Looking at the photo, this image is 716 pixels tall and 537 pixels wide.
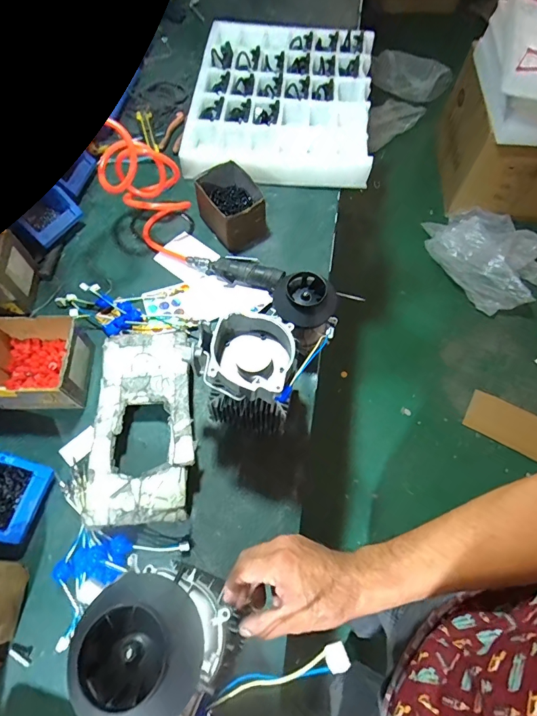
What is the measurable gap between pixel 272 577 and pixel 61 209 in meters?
0.799

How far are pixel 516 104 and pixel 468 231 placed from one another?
0.499 metres

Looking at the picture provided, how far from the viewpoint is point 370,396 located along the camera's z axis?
1.460 metres

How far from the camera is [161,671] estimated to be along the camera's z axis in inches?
12.48

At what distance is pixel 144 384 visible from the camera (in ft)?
2.227

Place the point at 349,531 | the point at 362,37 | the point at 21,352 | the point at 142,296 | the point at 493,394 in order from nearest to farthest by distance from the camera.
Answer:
1. the point at 21,352
2. the point at 142,296
3. the point at 362,37
4. the point at 349,531
5. the point at 493,394

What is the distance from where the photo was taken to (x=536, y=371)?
1585 mm

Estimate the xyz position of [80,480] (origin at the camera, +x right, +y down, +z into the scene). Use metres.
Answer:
(-0.297, 0.193, 0.641)

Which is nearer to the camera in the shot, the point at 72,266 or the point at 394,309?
the point at 72,266

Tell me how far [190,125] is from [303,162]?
27.5 centimetres

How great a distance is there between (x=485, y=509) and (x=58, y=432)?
663 millimetres

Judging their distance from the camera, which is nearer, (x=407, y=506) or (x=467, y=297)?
(x=407, y=506)

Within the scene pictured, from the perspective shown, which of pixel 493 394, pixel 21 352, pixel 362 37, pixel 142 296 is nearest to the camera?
pixel 21 352

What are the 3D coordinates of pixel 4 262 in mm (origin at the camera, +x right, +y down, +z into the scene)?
(-460, -167, 707)

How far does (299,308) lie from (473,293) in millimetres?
1271

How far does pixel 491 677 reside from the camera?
0.247 meters

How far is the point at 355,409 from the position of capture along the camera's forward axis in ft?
4.678

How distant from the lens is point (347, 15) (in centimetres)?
105.2

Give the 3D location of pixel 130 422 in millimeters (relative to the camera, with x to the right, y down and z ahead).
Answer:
(-241, 112, 710)

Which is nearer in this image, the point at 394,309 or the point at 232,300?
the point at 232,300

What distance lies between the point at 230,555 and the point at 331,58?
3.617 feet

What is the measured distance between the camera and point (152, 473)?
622mm

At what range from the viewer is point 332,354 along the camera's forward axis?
56.98 inches
